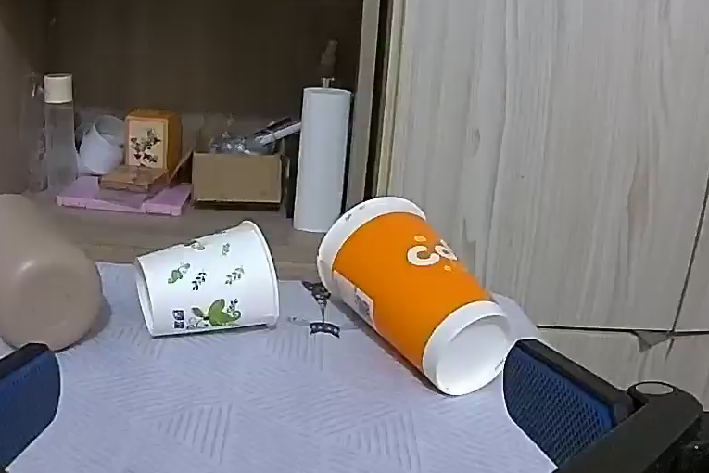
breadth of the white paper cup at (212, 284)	5.9 cm.
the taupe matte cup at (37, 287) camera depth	38.2 cm.
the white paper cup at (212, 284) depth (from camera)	42.3 cm.
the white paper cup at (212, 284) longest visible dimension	8.7 cm.
